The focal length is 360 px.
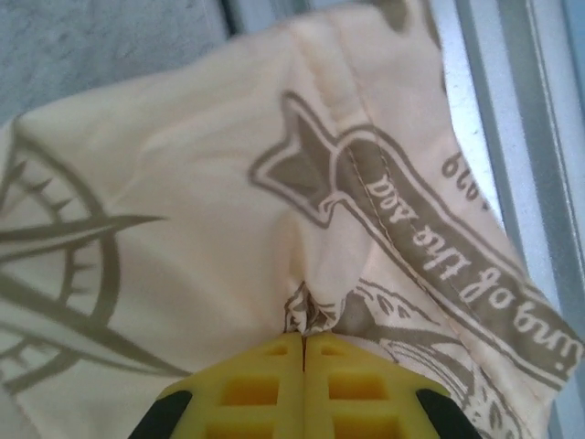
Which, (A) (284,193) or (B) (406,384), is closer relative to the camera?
(B) (406,384)

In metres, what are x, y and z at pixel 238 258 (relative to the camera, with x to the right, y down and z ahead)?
(-0.015, 0.010, 0.089)

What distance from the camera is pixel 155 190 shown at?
0.280 feet

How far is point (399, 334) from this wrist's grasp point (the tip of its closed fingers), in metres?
0.03

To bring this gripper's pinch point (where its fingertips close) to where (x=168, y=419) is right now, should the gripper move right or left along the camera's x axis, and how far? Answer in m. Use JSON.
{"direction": "left", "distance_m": 0.022}

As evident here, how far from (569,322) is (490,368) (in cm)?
2.9

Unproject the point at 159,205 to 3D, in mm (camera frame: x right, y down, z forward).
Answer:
(-33, -4, 86)

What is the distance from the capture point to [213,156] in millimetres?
86

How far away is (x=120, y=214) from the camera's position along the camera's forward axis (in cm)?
8.5

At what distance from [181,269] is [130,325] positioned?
0.060ft

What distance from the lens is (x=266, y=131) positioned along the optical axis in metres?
0.09

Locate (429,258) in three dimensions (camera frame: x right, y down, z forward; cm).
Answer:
(3.5, 1.0, 9.5)

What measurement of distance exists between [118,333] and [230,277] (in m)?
0.03

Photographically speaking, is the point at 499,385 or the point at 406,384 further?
the point at 499,385

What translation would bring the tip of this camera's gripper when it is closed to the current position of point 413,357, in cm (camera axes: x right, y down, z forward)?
(3.0, 0.2, 0.2)

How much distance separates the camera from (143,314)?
0.09 metres

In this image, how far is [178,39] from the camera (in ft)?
0.29

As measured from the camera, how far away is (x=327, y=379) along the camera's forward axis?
0.07 metres

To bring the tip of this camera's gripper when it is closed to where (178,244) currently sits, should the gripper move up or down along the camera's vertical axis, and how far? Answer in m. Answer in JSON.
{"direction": "up", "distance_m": 0.029}

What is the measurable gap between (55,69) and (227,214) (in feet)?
0.18

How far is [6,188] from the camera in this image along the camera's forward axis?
0.08 meters

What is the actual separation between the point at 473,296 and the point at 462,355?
0.055ft

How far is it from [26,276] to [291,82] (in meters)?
0.08

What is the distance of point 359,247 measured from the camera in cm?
9.4
